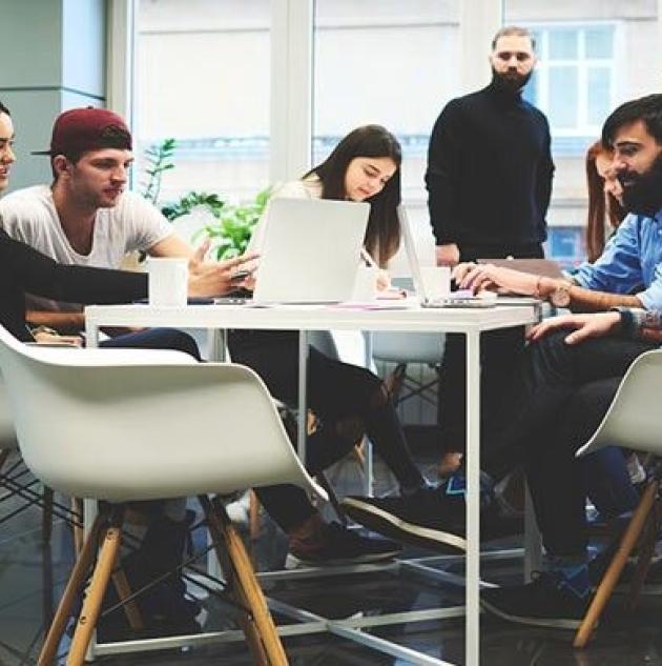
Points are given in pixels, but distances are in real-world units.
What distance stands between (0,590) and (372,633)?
1099 millimetres

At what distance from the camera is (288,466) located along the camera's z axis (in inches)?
118

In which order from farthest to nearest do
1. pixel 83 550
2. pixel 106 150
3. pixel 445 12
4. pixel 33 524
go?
pixel 445 12 > pixel 33 524 > pixel 106 150 > pixel 83 550

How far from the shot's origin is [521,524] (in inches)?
180

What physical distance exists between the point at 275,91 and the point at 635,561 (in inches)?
204

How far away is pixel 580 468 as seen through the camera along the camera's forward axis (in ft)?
13.5

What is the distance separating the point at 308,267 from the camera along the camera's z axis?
3.81 meters

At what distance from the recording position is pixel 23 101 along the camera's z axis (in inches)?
341

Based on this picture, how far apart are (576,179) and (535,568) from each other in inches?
188

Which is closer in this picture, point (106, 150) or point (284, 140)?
point (106, 150)

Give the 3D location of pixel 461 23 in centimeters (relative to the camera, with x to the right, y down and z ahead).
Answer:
(63, -148, 896)

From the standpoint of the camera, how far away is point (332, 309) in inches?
134

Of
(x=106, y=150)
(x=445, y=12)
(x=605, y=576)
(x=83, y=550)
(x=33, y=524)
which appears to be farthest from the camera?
(x=445, y=12)

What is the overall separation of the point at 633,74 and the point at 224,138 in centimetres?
218

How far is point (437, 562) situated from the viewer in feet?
16.8

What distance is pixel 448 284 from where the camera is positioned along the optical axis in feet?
14.0

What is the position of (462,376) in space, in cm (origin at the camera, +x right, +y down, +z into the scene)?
(46, 15, 648)

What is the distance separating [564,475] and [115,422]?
4.91 ft

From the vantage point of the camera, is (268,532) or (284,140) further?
(284,140)

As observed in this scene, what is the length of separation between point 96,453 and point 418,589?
194 centimetres

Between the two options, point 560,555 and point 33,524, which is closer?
point 560,555

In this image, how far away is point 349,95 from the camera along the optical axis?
9.35 m

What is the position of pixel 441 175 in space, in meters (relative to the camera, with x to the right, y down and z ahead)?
(0.42, -0.59, 7.01)
